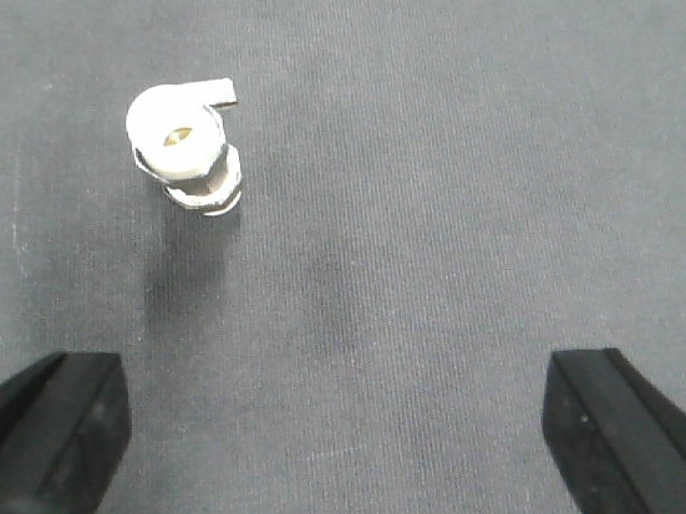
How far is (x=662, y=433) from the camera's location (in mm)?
85

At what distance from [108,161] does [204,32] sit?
9.6 cm

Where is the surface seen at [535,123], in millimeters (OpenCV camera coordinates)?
(112, -77, 356)

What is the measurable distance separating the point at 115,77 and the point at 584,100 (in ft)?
0.90

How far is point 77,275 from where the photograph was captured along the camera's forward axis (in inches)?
13.01

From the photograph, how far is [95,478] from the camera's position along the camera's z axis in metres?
0.10

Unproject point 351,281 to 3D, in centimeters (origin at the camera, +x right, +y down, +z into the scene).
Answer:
(0.5, 1.3, 33.5)

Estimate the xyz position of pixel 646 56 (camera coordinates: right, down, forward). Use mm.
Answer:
(181, -120, 367)

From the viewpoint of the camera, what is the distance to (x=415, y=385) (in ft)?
1.07

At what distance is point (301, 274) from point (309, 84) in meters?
0.11

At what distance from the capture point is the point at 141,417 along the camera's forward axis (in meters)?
0.32

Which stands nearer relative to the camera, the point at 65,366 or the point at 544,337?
the point at 65,366

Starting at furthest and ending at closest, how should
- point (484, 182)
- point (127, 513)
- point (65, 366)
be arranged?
point (484, 182) → point (127, 513) → point (65, 366)

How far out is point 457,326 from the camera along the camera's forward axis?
1.080 ft

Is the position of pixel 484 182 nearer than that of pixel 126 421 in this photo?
No

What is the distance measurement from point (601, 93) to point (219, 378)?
270 millimetres

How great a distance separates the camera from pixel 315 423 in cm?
32.1

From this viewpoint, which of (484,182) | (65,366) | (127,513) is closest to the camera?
(65,366)

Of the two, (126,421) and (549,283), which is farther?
(549,283)

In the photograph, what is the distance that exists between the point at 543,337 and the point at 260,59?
0.729 feet

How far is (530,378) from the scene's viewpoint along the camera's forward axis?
321mm

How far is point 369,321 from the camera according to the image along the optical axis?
0.33 metres

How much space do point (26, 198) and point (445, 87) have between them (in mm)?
245
